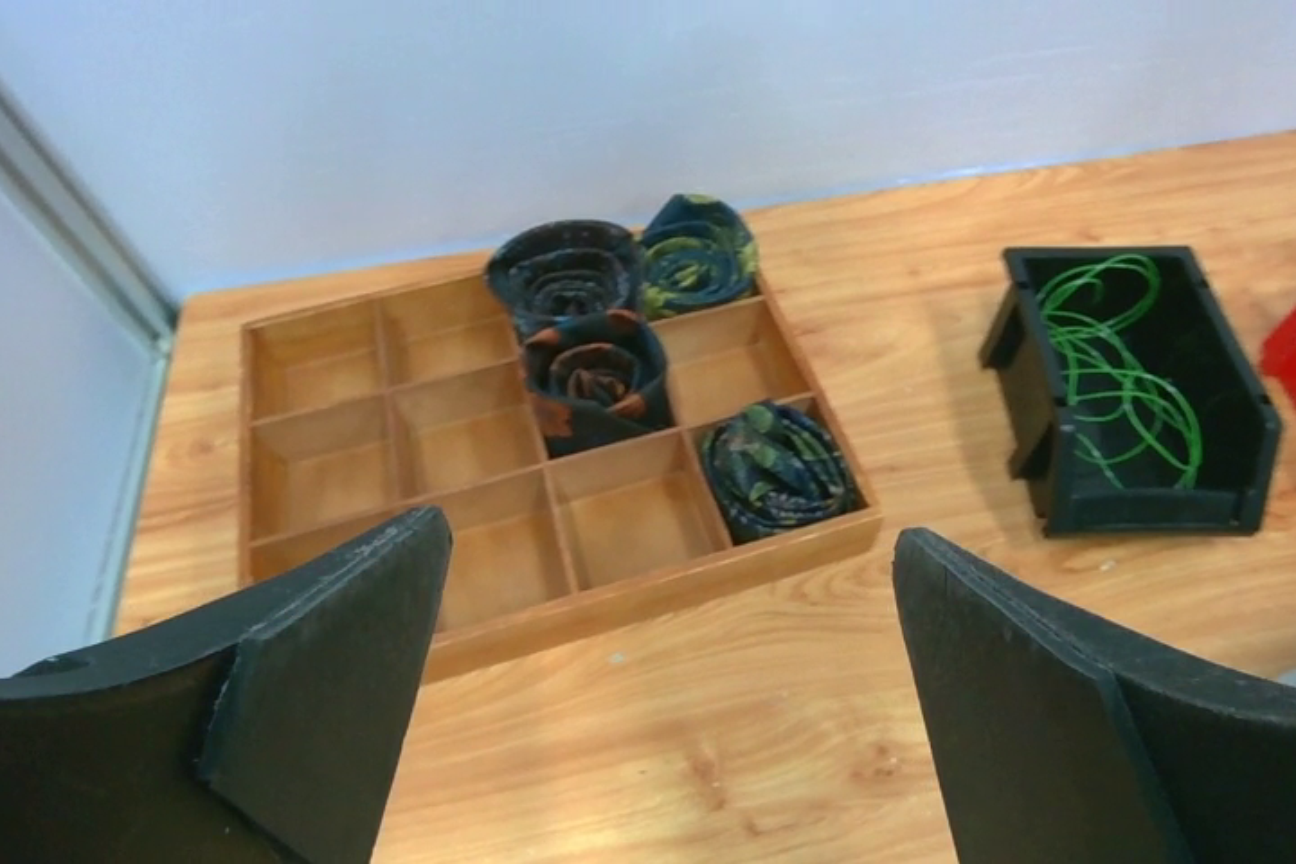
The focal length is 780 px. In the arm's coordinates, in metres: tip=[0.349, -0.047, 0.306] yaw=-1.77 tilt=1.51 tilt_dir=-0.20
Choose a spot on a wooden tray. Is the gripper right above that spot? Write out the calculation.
Wooden tray: at (436, 432)
Going straight down, the gripper lands at: (700, 830)
Gap right in the picture ≈ -0.176 m
Gap up in the picture ≈ 0.236 m
Picture right, in the arm's axes = (cos(yaw), sin(yaw)) = (cos(-1.77), sin(-1.77)) = (-0.198, -0.980)
Picture up, in the arm's axes = (-sin(yaw), cos(yaw)) = (0.980, -0.198)
Move = gap right · picture right + gap up · picture up = -0.176 · (-0.198, -0.980) + 0.236 · (0.980, -0.198) = (0.266, 0.126) m
New position = tip + move = (0.349, -0.047) + (0.266, 0.126) = (0.615, 0.079) m
Length of the move = √(0.266² + 0.126²) = 0.294 m
Lined up (within 0.02 m)? 0.294 ≥ 0.02, so no
